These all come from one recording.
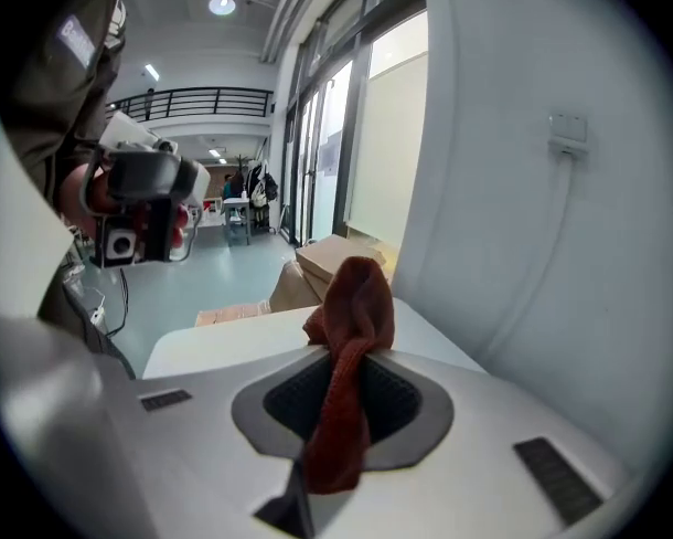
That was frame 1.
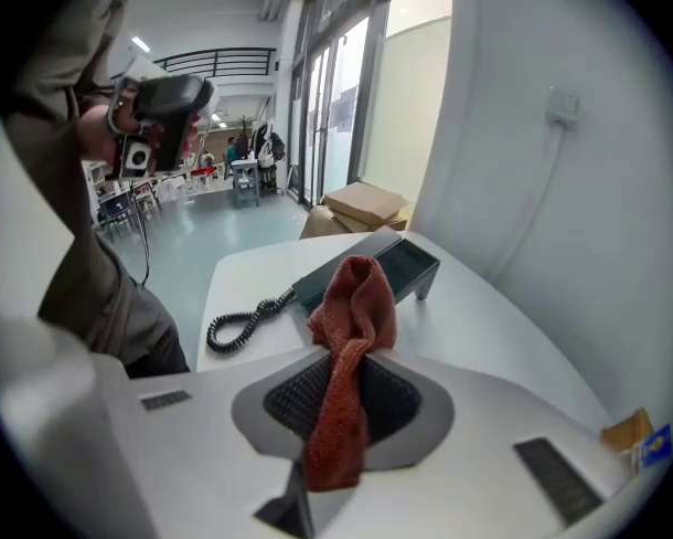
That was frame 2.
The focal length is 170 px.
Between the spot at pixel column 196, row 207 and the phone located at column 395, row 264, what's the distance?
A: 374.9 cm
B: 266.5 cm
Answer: A
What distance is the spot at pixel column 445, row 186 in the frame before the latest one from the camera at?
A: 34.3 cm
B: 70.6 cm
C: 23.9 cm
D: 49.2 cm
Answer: A
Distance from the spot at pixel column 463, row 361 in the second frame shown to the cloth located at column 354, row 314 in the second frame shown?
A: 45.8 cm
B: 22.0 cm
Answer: B
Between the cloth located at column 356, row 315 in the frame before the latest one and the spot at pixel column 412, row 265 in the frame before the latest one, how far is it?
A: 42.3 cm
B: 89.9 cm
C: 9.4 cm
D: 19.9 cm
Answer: A
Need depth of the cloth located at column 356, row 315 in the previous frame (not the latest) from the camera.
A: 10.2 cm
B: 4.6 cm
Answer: A
